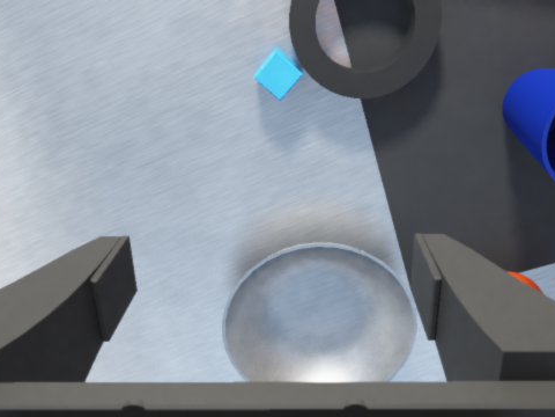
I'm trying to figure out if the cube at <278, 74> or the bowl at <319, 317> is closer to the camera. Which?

Closer: the cube

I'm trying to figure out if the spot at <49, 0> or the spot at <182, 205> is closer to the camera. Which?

Closer: the spot at <49, 0>

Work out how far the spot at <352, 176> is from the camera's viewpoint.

The spot at <352, 176> sits about 47.7 cm away.

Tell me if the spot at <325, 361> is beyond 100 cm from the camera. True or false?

false

